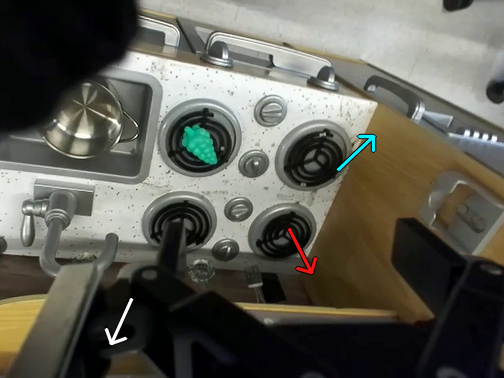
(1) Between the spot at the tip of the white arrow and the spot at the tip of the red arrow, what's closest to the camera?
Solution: The spot at the tip of the white arrow
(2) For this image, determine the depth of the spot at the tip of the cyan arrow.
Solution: 0.654 meters
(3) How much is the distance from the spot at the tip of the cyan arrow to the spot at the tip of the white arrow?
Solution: 0.616 meters
